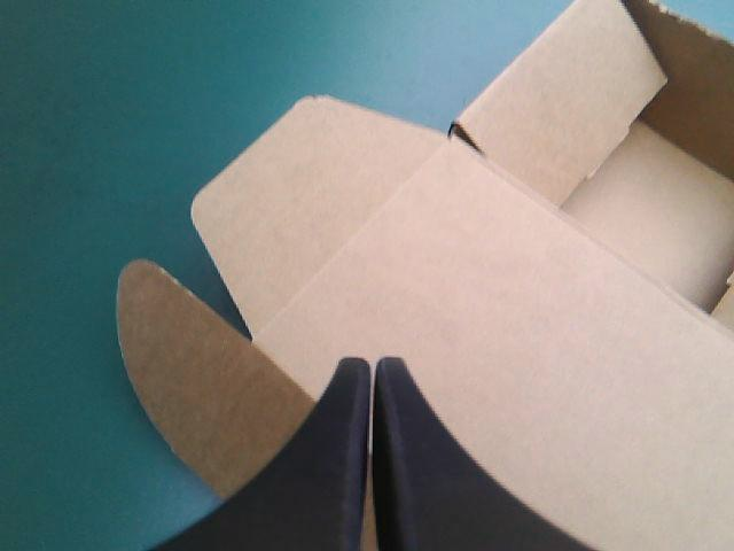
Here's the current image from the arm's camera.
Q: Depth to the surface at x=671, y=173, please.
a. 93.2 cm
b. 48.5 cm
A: b.
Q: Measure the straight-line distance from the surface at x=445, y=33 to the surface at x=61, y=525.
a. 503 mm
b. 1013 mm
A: a.
